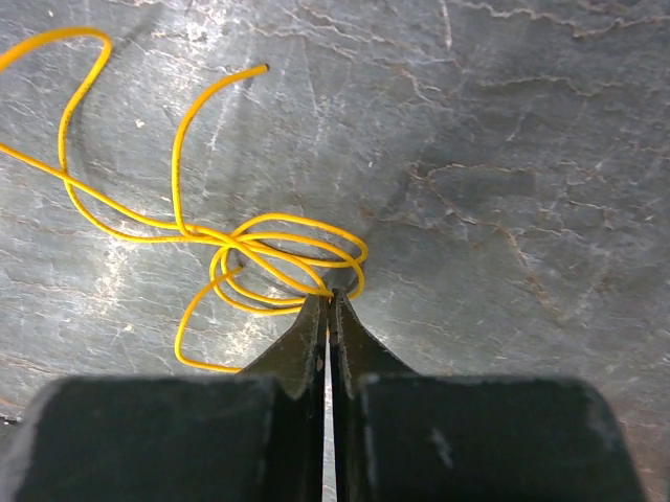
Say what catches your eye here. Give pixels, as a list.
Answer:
- tangled yellow cable [209,235]

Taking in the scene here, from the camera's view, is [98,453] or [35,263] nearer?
[98,453]

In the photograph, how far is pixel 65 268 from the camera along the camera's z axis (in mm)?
163

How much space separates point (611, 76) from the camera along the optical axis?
4.10 inches

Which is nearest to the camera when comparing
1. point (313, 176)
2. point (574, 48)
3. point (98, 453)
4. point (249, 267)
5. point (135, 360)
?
point (98, 453)

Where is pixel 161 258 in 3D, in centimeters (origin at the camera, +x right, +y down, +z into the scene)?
(-6.5, 0.3, 15.5)

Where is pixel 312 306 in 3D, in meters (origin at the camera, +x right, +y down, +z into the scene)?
(-0.006, 0.017, 0.127)

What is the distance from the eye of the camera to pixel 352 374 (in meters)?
0.076

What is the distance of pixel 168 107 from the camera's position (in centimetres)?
12.1

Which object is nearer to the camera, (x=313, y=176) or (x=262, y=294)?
(x=313, y=176)

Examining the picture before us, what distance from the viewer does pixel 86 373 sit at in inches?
7.98

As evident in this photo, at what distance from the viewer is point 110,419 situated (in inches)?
1.25

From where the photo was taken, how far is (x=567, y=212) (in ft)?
0.415

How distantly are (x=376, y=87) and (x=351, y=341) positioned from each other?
0.068m

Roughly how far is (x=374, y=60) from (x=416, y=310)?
90mm

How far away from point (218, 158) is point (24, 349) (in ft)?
0.503

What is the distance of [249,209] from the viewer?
0.138 meters

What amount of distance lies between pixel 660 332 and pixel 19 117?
0.232 meters
